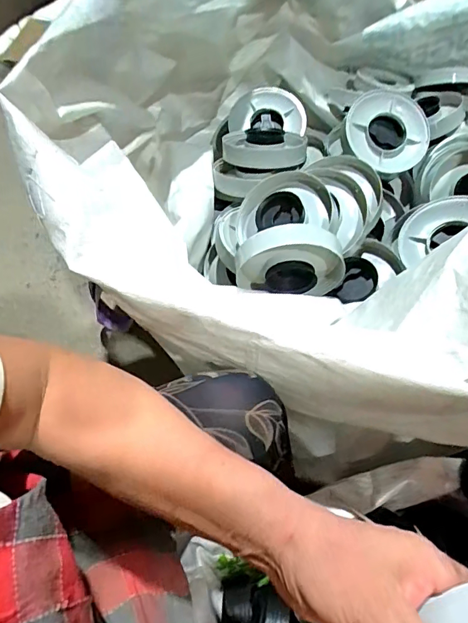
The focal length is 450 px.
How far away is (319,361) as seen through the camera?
37.7 cm

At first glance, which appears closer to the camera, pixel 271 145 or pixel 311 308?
pixel 311 308

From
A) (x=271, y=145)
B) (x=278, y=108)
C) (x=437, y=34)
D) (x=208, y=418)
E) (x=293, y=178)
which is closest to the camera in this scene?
(x=208, y=418)

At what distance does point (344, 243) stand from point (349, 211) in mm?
64

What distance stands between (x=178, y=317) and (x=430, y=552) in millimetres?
258

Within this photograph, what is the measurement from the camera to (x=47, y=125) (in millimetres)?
540

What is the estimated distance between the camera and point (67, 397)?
0.952 ft

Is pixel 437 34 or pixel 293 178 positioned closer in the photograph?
pixel 293 178

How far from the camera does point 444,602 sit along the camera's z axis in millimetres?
221

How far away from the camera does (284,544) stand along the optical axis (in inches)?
9.27

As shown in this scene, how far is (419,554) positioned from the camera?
228mm

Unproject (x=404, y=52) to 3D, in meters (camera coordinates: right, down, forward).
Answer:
(0.432, -0.659, 1.129)

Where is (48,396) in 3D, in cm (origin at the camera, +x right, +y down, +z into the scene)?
(-12.1, 5.6, 28.9)

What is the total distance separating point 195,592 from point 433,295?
0.408m

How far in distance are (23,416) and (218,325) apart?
0.560 feet

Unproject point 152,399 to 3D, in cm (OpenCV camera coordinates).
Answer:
(-5.6, 6.1, 30.6)

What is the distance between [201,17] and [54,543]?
780 millimetres

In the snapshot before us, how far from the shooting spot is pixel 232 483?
261mm

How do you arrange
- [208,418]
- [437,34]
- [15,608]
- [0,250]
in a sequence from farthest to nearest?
[0,250] > [437,34] > [208,418] > [15,608]

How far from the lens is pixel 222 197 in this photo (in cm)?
84.0

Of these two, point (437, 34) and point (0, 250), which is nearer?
point (437, 34)

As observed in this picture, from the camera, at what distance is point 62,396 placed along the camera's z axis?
29.0 cm

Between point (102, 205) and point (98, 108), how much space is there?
19.6 cm
